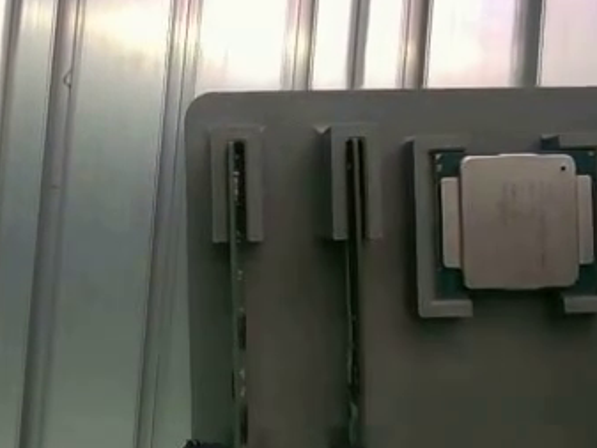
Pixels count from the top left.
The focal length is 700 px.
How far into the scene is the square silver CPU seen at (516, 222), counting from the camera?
8.9 inches.
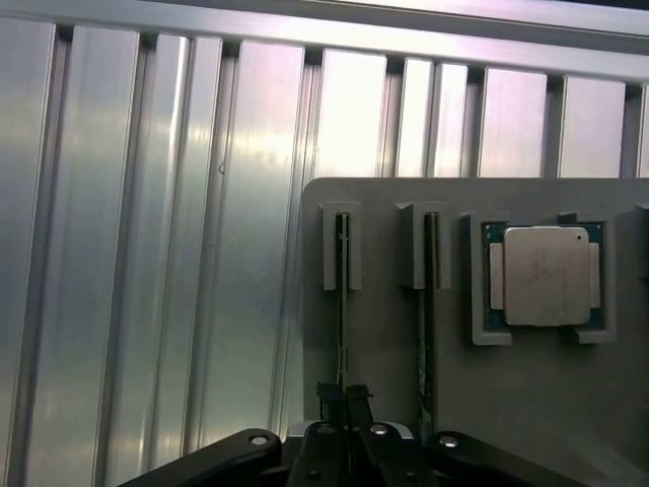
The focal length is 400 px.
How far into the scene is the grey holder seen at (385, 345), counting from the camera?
7.2 inches.
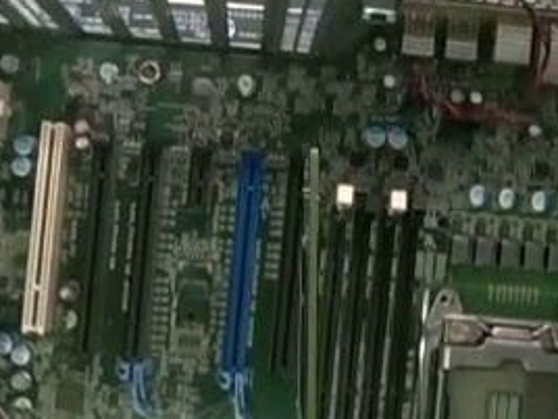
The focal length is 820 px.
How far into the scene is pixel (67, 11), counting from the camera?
12.2 inches.
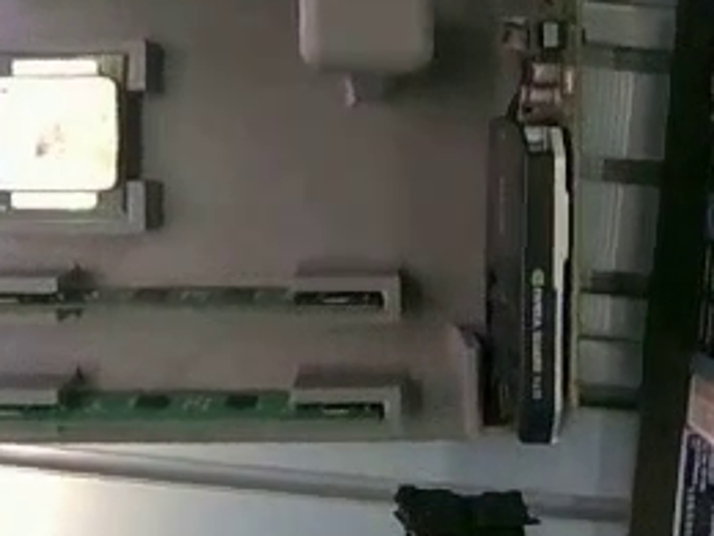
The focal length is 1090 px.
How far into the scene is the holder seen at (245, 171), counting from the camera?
14.7 inches.
